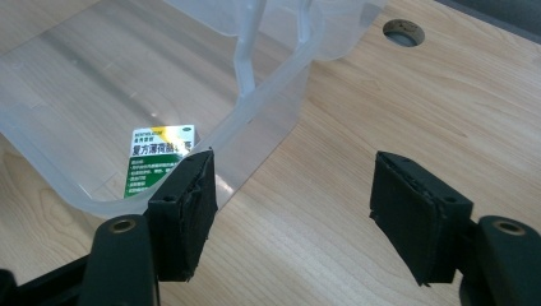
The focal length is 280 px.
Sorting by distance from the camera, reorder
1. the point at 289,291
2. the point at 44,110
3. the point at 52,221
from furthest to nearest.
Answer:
the point at 44,110 → the point at 52,221 → the point at 289,291

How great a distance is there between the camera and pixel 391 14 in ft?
1.145

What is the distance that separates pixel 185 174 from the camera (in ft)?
0.269

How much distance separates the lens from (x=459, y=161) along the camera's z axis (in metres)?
0.250

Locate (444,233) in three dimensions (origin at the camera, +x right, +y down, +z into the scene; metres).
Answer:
(0.043, 0.020, 0.068)

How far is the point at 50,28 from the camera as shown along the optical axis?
0.326 metres

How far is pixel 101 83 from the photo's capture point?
286mm

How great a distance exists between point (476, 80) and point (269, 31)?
235mm

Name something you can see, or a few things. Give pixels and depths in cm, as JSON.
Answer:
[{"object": "carton", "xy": [156, 160], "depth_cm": 19.0}]

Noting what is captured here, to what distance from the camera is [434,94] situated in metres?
0.287

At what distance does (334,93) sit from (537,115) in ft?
0.668

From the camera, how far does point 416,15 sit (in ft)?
1.144

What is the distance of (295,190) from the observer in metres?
0.233

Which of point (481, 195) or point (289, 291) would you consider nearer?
point (289, 291)

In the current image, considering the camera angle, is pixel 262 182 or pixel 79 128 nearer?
pixel 262 182

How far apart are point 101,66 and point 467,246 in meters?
0.346

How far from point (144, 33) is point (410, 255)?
35.2 cm

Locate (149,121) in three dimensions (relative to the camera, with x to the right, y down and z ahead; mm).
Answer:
(-114, -30, 264)
